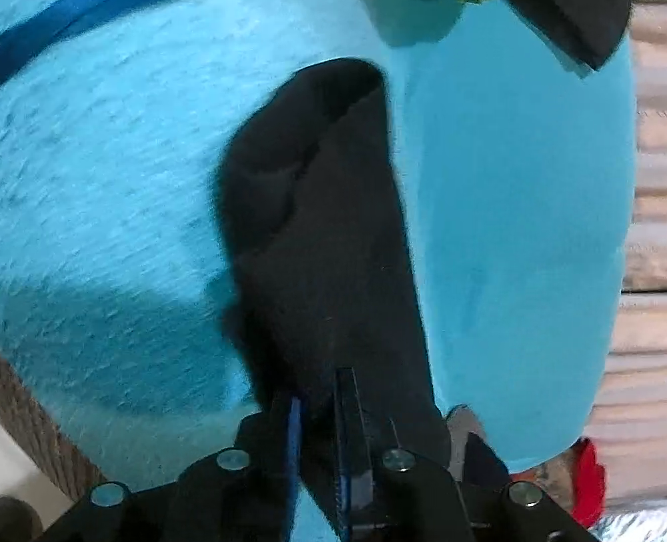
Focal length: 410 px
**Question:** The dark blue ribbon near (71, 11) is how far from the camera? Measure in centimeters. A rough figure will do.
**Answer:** 5 cm.

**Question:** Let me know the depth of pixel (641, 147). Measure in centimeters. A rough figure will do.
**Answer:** 75 cm.

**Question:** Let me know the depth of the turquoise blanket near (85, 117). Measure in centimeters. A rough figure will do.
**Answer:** 6 cm.

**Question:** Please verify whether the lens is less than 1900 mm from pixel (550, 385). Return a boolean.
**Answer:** True

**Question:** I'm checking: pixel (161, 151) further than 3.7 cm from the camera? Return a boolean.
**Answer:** True

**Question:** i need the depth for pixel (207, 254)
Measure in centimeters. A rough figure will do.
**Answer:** 9 cm.

